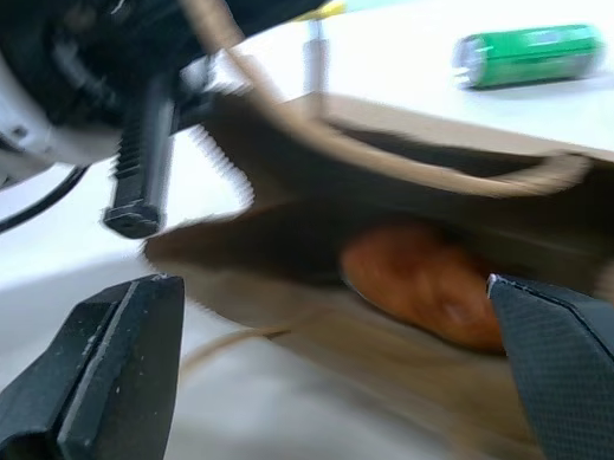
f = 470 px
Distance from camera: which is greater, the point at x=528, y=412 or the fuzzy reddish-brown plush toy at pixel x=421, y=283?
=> fuzzy reddish-brown plush toy at pixel x=421, y=283
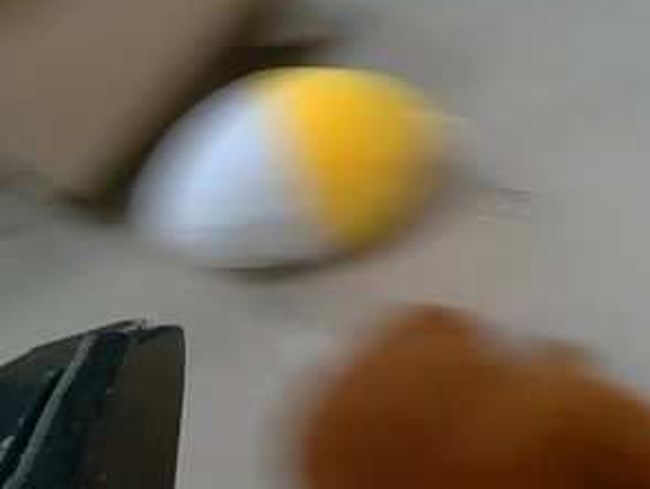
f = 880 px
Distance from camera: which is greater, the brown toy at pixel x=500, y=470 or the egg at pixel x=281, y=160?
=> egg
